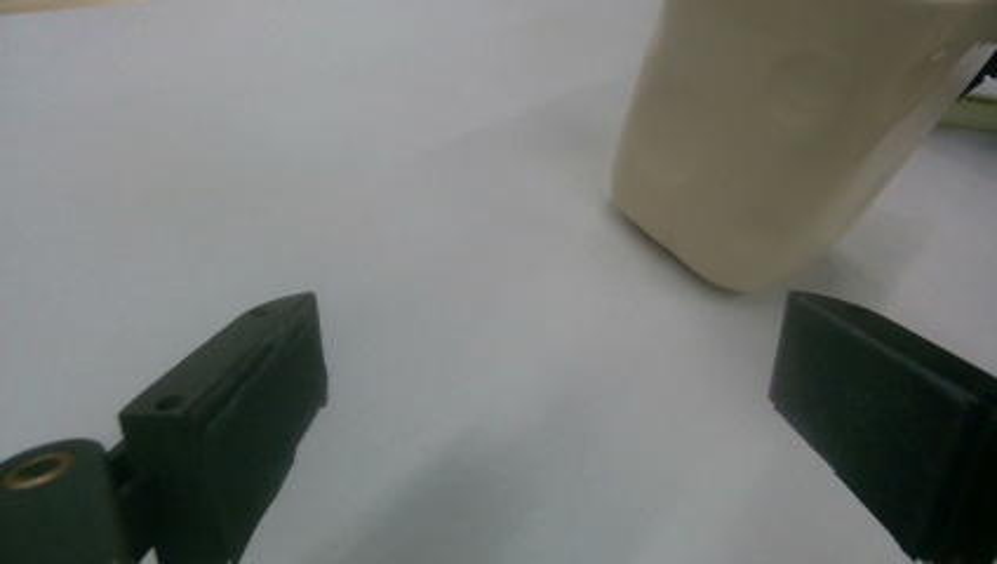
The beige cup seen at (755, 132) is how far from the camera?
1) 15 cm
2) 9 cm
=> 1)
